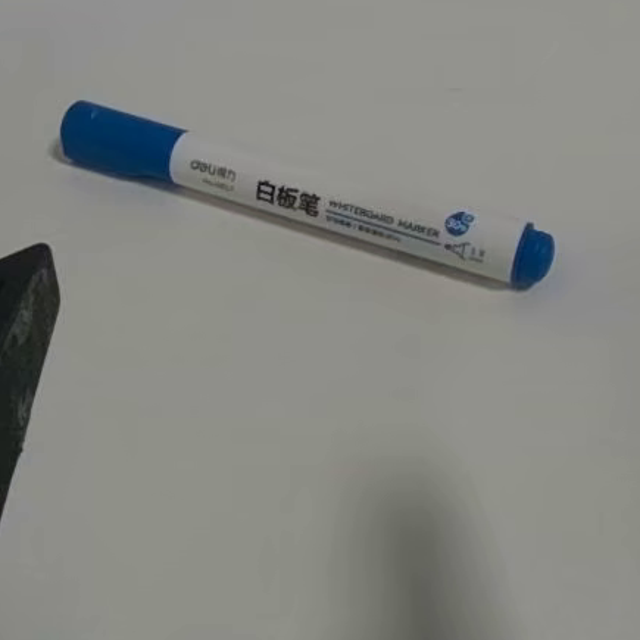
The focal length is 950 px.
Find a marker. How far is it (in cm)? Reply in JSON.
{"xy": [493, 246], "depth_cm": 23.4}
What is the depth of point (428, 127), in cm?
29.2
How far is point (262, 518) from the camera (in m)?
0.20
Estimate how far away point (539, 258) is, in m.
0.23
